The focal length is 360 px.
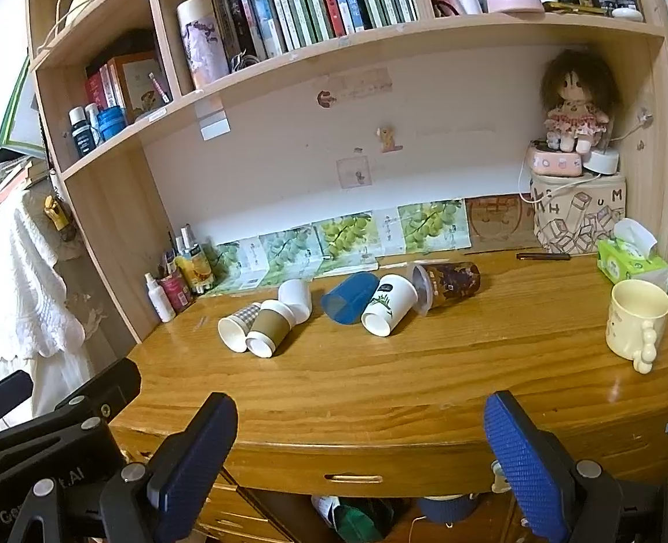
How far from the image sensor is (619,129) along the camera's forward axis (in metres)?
0.494

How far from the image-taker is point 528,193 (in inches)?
27.89

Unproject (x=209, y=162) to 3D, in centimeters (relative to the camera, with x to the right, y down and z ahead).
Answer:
(-31.9, -27.9, 84.6)

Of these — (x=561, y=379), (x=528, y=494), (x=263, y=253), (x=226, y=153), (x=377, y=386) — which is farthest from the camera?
(x=263, y=253)

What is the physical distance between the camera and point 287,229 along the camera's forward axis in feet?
2.915

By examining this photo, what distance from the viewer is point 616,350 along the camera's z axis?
1.177ft

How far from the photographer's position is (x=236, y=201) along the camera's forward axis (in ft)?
2.894

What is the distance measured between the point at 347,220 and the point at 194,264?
413 mm

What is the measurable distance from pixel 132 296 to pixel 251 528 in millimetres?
635

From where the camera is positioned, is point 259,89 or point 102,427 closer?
point 102,427

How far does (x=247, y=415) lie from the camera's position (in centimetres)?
48.3

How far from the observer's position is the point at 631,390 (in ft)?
1.019

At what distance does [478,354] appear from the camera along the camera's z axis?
46.3cm

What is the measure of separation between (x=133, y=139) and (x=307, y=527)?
0.983 meters

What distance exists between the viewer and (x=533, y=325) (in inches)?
18.76

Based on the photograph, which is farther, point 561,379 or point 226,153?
point 226,153

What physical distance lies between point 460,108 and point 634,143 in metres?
0.366

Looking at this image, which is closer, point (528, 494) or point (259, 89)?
point (528, 494)

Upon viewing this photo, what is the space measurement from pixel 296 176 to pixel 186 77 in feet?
1.239

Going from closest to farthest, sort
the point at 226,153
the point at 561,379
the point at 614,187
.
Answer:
the point at 561,379
the point at 614,187
the point at 226,153

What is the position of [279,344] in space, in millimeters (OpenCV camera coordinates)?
(-95, 125, 606)

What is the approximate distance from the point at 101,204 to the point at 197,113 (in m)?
0.318

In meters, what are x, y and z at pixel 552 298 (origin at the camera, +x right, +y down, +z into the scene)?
(0.365, 0.040, 0.520)
